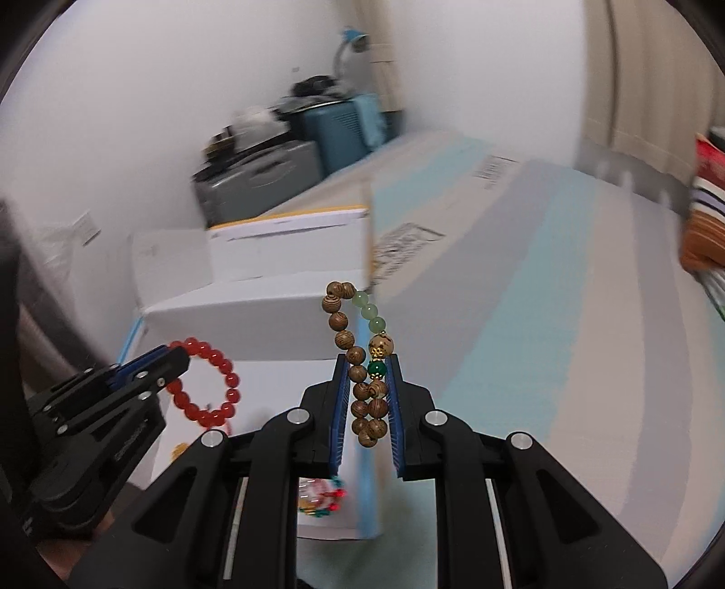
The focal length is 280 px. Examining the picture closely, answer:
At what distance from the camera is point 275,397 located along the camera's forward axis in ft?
1.130

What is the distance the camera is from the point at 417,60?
91.7 cm

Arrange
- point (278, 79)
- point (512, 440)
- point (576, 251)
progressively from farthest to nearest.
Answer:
point (278, 79) > point (576, 251) > point (512, 440)

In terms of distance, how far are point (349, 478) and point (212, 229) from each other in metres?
0.531

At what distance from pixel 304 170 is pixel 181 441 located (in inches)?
36.92

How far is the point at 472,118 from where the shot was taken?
38.47 inches

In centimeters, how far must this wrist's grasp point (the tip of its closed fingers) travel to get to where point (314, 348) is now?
24.8

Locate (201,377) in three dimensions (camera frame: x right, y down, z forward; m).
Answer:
(-0.266, 0.129, 0.373)

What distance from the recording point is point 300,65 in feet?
3.068

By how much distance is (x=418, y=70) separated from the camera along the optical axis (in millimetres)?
951

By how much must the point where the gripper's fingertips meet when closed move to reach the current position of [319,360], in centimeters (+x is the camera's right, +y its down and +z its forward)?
(-7.1, 5.4, 25.1)

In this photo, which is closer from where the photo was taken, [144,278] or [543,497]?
[543,497]

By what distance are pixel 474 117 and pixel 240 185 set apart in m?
0.981

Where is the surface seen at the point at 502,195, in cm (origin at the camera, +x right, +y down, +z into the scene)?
(39.4, -29.9, 72.5)

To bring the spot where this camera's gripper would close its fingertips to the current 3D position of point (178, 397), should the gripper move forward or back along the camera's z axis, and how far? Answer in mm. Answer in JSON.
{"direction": "forward", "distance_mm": 24}

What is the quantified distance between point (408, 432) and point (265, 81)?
1.316 m

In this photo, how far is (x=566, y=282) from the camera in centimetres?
44.5

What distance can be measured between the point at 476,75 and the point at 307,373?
4.059 feet

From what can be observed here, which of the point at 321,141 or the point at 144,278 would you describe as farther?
the point at 321,141

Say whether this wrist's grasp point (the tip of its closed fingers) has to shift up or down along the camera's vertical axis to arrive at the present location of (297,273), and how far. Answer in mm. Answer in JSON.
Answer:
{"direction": "up", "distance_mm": 80}

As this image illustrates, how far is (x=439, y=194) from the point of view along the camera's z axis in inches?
29.72

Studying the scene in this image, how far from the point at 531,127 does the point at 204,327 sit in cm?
124.9

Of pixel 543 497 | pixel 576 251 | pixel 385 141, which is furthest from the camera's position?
pixel 385 141

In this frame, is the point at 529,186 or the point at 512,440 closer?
the point at 512,440

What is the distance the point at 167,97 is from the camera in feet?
1.988

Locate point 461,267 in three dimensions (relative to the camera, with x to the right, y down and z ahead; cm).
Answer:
(17.1, -5.4, 50.5)

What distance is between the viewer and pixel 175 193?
2.667 feet
